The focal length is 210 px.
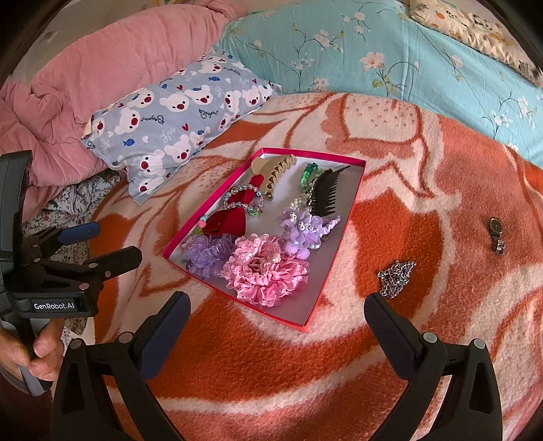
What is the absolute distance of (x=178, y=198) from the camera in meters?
0.38

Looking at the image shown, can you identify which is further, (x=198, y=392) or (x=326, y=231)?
(x=326, y=231)

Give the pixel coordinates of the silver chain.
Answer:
(396, 278)

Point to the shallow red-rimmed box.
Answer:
[336,243]

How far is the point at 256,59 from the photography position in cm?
51.5

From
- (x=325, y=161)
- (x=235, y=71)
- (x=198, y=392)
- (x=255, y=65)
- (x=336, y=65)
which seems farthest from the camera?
(x=255, y=65)

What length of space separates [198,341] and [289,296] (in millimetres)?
114

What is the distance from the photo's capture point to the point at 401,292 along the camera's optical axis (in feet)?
0.67

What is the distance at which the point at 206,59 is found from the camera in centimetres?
45.0

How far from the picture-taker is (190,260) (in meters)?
0.25

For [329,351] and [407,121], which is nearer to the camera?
[329,351]

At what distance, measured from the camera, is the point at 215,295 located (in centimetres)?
23.5

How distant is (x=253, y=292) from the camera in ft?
0.67

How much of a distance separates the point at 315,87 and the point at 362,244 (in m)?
0.50

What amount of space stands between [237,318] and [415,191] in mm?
338

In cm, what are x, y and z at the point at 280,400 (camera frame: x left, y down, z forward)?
(-0.4, 15.6, 14.8)

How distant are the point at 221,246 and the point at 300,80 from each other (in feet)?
1.83

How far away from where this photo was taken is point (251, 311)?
21.6cm

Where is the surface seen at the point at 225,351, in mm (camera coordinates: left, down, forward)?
(52, 124, 189)
